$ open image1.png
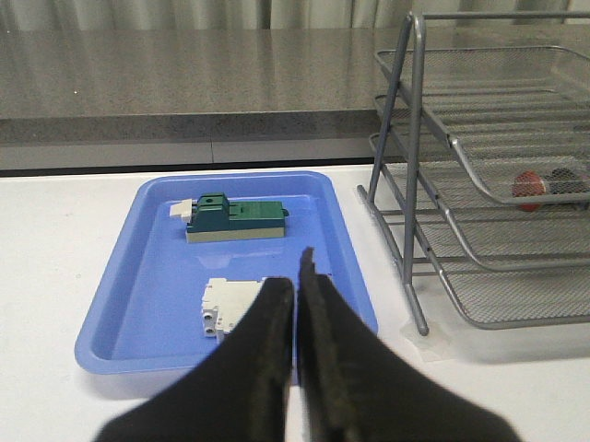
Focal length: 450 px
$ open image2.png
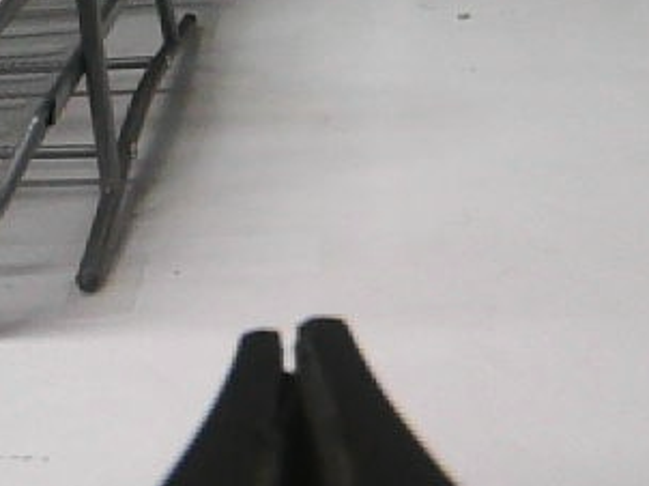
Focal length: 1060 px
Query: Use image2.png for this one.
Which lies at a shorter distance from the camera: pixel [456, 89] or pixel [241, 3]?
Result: That's pixel [456, 89].
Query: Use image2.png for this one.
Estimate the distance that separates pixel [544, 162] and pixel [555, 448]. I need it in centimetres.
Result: Around 18.3cm.
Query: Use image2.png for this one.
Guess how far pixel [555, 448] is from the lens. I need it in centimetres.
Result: That's 36.4cm.
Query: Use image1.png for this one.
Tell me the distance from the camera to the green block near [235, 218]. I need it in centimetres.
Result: Looks like 54.3cm.
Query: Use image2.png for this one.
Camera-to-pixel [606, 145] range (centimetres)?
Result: Estimated at 52.0cm.
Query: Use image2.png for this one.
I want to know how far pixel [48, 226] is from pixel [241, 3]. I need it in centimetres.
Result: roughly 26.5cm
